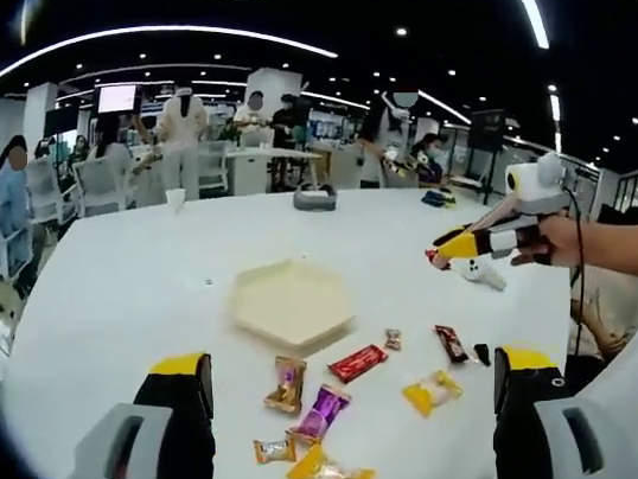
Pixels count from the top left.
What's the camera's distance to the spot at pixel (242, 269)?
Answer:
51.5 cm
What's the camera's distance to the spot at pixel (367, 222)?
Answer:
87.7 cm
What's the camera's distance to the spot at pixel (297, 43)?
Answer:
323.8 cm
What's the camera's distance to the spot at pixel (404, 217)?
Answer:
98.9 cm
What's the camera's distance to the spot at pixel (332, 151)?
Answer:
484.3 cm
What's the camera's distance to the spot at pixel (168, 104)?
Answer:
167.0 cm
